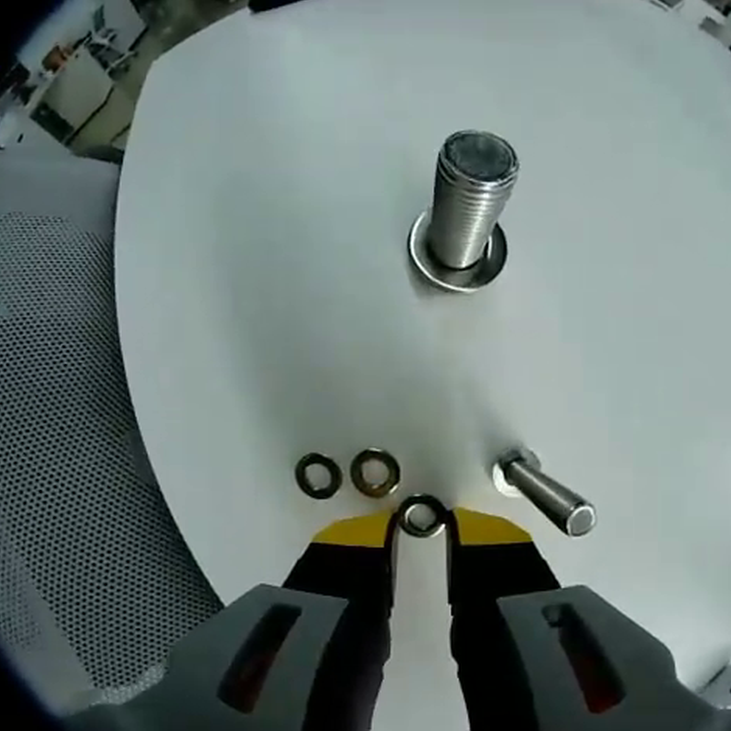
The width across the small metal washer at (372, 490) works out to 0.019 m.
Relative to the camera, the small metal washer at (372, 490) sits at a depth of 0.123 m.
